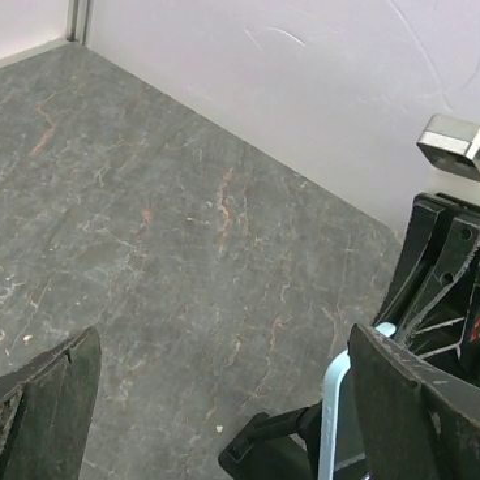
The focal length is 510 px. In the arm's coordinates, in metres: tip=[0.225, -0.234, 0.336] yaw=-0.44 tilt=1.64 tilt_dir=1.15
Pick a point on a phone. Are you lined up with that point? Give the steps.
Phone: at (343, 466)
Spot straight below the gripper: below the image
Error right in the image: about 0.148 m
Error up in the image: about 0.065 m
Image right, in the arm's axes = (cos(yaw), sin(yaw)) = (cos(-0.44), sin(-0.44)) = (0.905, -0.426)
Image up, in the arm's axes = (-sin(yaw), cos(yaw)) = (0.426, 0.905)
Move = error right * image right + error up * image up = 0.148 * (0.905, -0.426) + 0.065 * (0.426, 0.905) = (0.162, -0.004) m
Goal = tip + move = (0.225, -0.234) + (0.162, -0.004) = (0.387, -0.238) m
Length of the move = sqrt(0.162^2 + (-0.004)^2) = 0.162 m
Lined up (within 0.02 m)? 0.162 >= 0.02, so no
